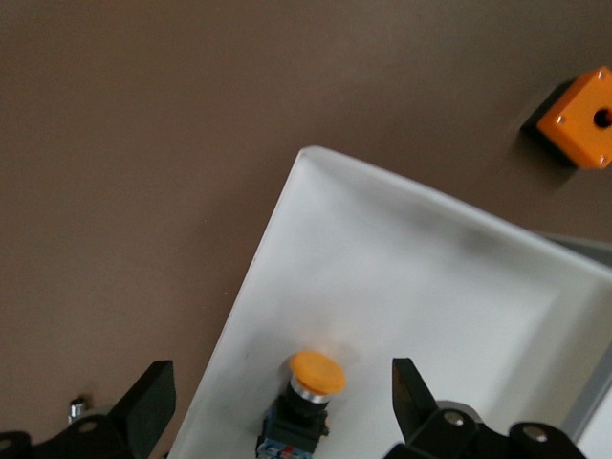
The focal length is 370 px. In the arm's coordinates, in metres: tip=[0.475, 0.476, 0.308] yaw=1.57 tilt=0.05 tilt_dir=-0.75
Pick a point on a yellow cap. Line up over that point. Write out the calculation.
Yellow cap: at (319, 375)
Going straight down, the gripper lands at: (296, 292)
Gap right in the picture ≈ 0.017 m
Gap up in the picture ≈ -0.061 m
Picture right, in the arm's axes = (cos(yaw), sin(yaw)) = (cos(1.57), sin(1.57)) = (0.001, 1.000)
Picture up, in the arm's axes = (-sin(yaw), cos(yaw)) = (-1.000, 0.001)
Move = gap right * picture right + gap up * picture up = 0.017 * (0.001, 1.000) + (-0.061) * (-1.000, 0.001) = (0.061, 0.017) m
Goal = tip + move = (0.475, 0.476) + (0.061, 0.017) = (0.536, 0.493) m
Distance to move = sqrt(0.061^2 + 0.017^2) = 0.063 m
Lined up to begin with (within 0.02 m)? 0.063 >= 0.02, so no
